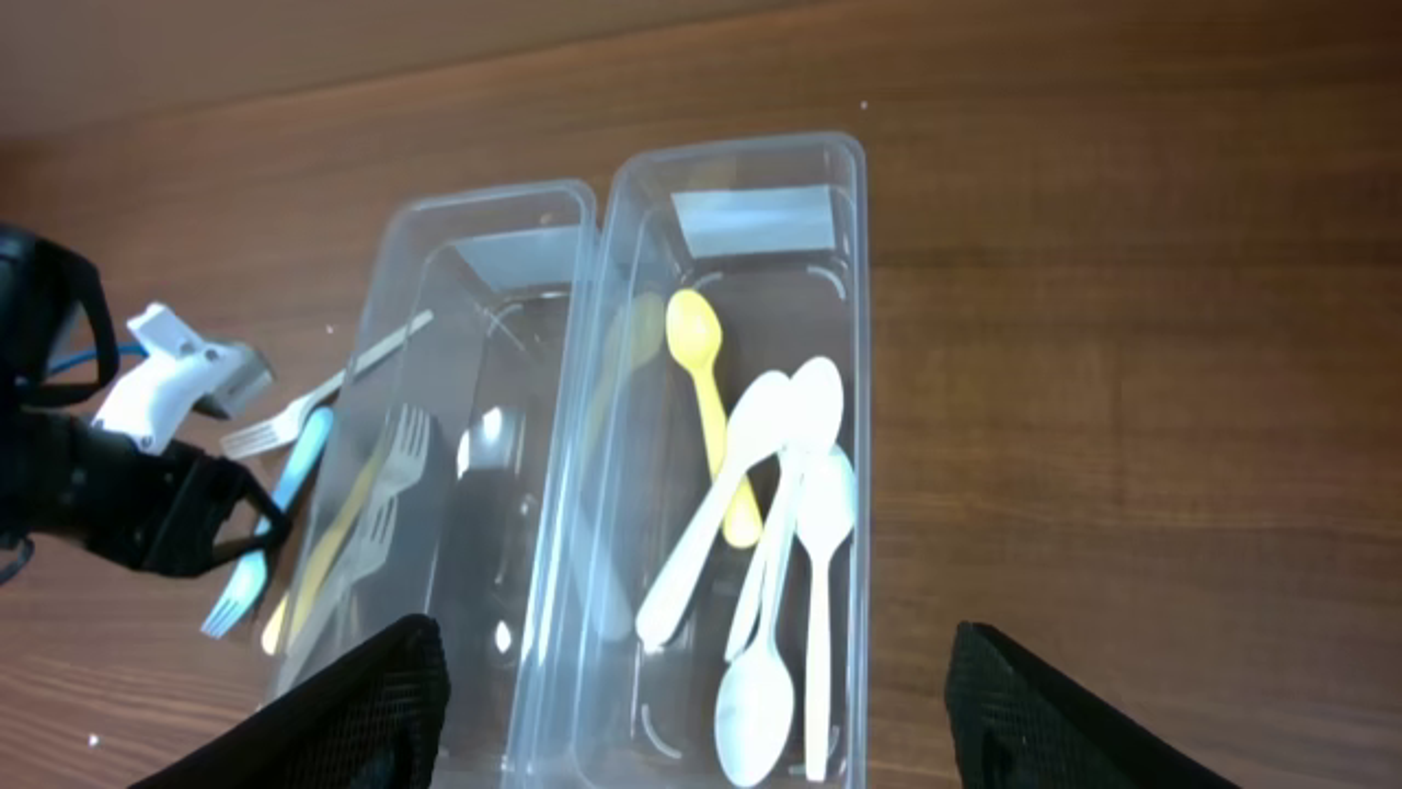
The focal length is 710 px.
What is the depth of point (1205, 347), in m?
0.362
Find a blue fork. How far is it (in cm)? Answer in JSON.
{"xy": [242, 599], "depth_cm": 45.4}
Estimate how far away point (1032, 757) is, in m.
0.072
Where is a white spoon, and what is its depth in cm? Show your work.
Location: (756, 435)
Edge pixels: (649, 648), (785, 376)
Size in pixels = √((785 − 649)² + (648 − 376)²) = 304 px
Actual size ≈ 16.2 cm
Distance from the camera = focal length × actual size ÷ size in pixels = 710 × 16.2 ÷ 304 = 37.8 cm
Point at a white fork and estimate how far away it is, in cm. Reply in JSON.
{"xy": [274, 430], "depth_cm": 50.3}
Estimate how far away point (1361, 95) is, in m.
0.391
